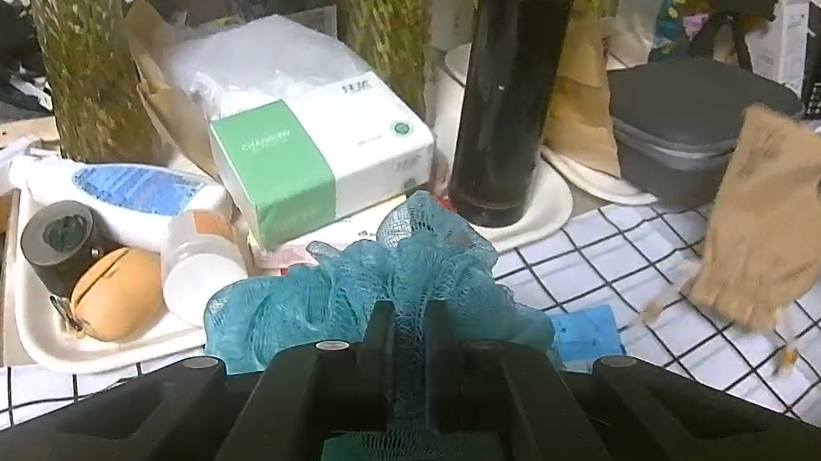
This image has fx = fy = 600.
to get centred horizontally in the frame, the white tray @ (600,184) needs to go left.
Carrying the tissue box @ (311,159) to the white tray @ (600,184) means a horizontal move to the right in the frame.
